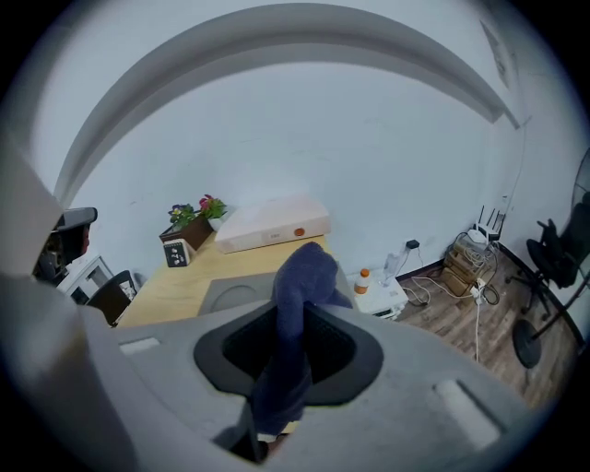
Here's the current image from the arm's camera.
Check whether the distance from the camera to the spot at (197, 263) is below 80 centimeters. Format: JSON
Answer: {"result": true}
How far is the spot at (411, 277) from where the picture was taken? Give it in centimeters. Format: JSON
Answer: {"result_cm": 92.3}
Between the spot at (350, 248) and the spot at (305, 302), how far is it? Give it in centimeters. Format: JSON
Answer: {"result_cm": 69.2}
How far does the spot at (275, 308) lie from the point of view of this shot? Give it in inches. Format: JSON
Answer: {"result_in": 3.6}
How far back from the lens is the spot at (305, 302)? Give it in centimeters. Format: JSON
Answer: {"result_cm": 9.5}
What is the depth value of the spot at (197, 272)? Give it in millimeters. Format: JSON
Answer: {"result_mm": 341}
